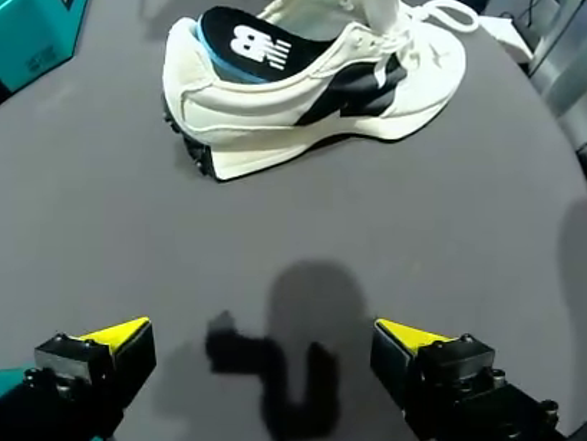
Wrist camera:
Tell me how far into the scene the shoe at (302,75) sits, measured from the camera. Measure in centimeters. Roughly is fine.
The depth is 17 cm.
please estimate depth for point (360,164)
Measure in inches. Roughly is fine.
Estimated at 10 in.
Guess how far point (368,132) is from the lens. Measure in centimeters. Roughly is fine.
Around 25 cm.
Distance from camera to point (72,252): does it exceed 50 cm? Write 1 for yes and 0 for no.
0
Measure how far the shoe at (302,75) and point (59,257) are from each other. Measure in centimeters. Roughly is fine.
roughly 26 cm
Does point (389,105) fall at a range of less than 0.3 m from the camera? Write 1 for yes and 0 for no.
1
